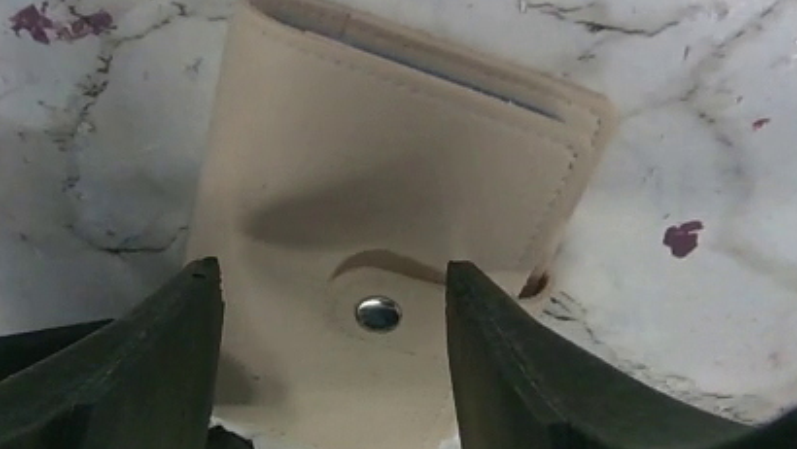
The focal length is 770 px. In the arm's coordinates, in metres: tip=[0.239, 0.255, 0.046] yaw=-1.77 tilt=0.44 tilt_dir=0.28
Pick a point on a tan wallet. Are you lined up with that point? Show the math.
Tan wallet: at (380, 156)
Where the gripper would land: (349, 241)
Error right in the image ≈ 0.006 m
Error up in the image ≈ 0.021 m
Image right, in the arm's axes = (cos(yaw), sin(yaw)) = (cos(-1.77), sin(-1.77)) = (-0.198, -0.980)
Image up, in the arm's axes = (-sin(yaw), cos(yaw)) = (0.980, -0.198)
Move = error right × image right + error up × image up = 0.006 × (-0.198, -0.980) + 0.021 × (0.980, -0.198) = (0.019, -0.010) m
Target = tip + move = (0.239, 0.255) + (0.019, -0.010) = (0.258, 0.245) m
Length of the move = √(0.019² + (-0.010)²) = 0.021 m
Lined up (within 0.02 m)? 0.021 ≥ 0.02, so no
